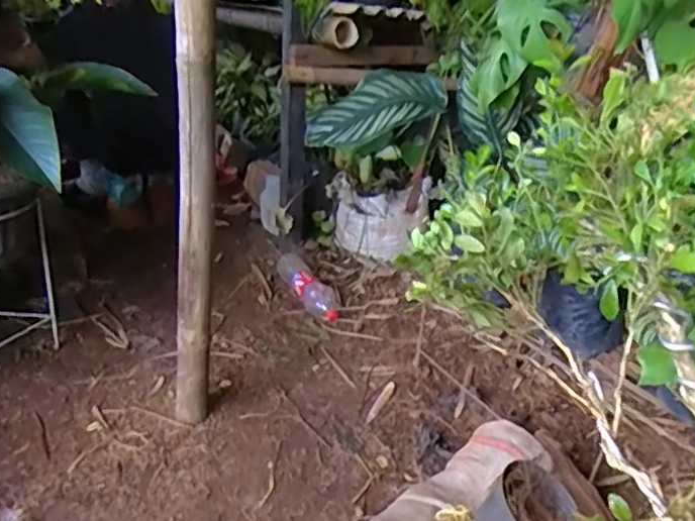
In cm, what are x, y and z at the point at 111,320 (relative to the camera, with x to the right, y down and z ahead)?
(-66.4, 16.9, 168.1)

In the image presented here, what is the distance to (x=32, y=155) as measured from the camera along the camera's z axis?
1.044 metres

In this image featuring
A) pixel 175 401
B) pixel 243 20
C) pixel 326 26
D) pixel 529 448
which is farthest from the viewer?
pixel 243 20

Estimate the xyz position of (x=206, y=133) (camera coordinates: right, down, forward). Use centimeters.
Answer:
(-24.3, -21.9, 103.7)

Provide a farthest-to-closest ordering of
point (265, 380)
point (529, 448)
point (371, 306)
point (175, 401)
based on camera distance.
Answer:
point (371, 306) > point (265, 380) > point (175, 401) > point (529, 448)

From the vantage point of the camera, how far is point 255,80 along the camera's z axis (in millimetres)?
2811

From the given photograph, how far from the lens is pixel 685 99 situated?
2.910 ft

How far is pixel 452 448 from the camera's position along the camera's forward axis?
1293 mm

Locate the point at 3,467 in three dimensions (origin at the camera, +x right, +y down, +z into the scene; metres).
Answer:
(-0.682, 0.411, 1.177)

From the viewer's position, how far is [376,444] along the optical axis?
130.4 cm

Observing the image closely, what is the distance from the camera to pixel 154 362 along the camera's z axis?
4.988 feet

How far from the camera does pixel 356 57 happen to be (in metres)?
1.795

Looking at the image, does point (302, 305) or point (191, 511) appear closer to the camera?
point (191, 511)

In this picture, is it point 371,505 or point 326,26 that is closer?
point 371,505

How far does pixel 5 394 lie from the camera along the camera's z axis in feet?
4.369

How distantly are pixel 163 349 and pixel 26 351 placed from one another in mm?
336

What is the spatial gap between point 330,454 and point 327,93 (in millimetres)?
1359

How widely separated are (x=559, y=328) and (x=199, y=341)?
696mm

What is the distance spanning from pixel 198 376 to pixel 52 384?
16.14 inches

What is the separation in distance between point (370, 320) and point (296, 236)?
499 millimetres

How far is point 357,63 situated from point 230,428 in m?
1.125

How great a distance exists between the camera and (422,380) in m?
1.517

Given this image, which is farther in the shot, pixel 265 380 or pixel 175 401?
pixel 265 380
